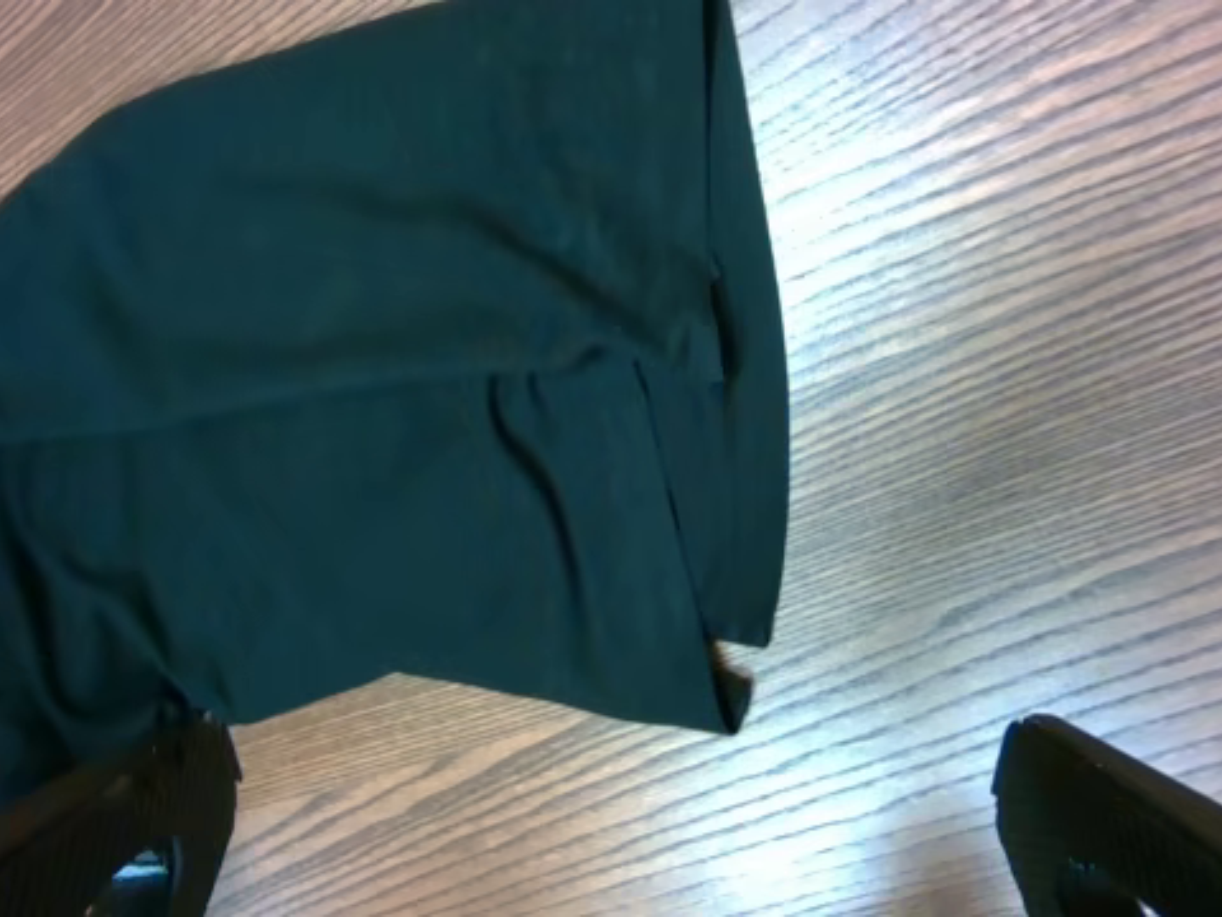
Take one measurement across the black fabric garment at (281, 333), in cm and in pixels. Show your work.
True size ≈ 28.1 cm
Edge pixels: (256, 63), (316, 697)
Size in the image = √((316 − 256)² + (697 − 63)²) = 637 px
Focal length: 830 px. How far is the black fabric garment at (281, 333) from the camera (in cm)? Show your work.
Depth = focal length × true size ÷ size in the image = 830 × 28.1 ÷ 637 = 36.6 cm
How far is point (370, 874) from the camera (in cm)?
40.5
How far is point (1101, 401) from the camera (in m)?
0.277
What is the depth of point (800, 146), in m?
0.290
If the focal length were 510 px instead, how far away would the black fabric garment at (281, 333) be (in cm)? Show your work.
Depth = focal length × true size ÷ size in the image = 510 × 28.1 ÷ 637 = 22.5 cm
